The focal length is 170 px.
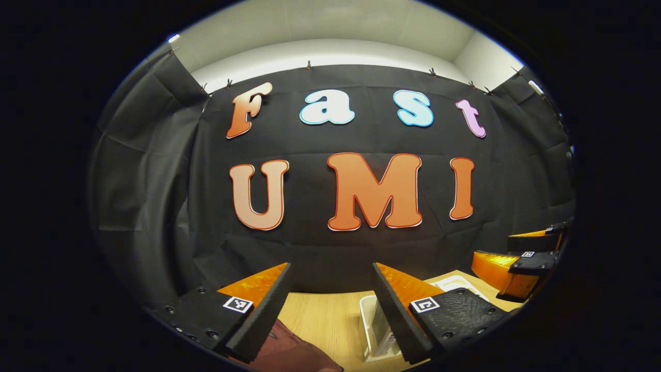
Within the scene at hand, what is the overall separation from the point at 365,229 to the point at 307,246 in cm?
23.3

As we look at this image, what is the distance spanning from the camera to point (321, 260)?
600mm

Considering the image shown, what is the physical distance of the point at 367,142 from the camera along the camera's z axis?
0.602 meters

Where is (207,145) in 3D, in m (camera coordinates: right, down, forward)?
(-0.660, -0.269, 0.686)

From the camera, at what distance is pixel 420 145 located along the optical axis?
573 millimetres

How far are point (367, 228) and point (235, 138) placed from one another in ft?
2.416

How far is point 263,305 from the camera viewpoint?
6.8 centimetres

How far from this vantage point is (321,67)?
2.105ft

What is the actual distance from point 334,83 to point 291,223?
0.736 meters

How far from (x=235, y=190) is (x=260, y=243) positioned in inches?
11.15

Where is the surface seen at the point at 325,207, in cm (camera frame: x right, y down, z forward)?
(-1.6, 7.4, 59.5)

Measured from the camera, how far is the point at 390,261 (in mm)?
590

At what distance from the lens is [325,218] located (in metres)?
0.592

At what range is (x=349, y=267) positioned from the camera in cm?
59.9

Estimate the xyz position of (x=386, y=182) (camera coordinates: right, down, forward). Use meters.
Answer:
(0.205, -0.028, 0.575)

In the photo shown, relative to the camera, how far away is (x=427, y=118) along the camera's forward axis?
0.584 m

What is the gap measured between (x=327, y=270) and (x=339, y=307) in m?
0.201

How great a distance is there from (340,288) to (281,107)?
0.958 metres
